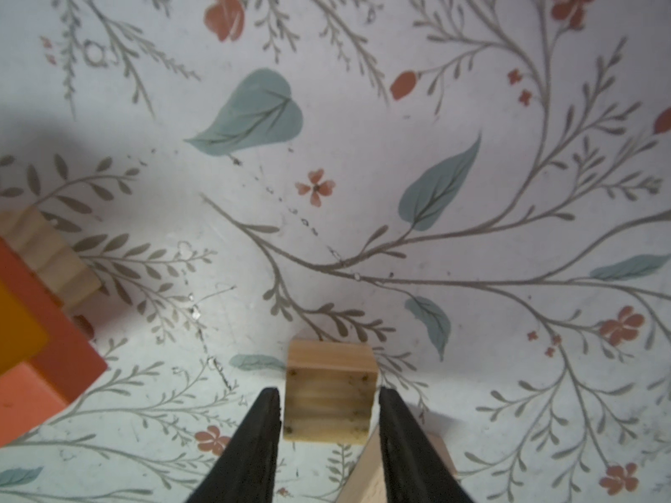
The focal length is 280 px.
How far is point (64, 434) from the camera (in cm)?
11.0
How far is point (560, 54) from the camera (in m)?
0.082
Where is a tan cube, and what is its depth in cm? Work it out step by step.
Pixel: (331, 381)
Endpoints: (285, 389), (374, 395)
Size in pixels = sqrt((374 - 285)^2 + (395 - 389)^2) = 89 px
Real size: about 3.0 cm
Depth = focal length * real size / size in pixels = 280 * 3.0 / 89 = 9.4 cm
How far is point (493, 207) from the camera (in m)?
0.093
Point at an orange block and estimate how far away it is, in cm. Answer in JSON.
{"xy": [40, 386], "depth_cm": 6.9}
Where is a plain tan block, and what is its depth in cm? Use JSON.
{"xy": [364, 488], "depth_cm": 10.6}
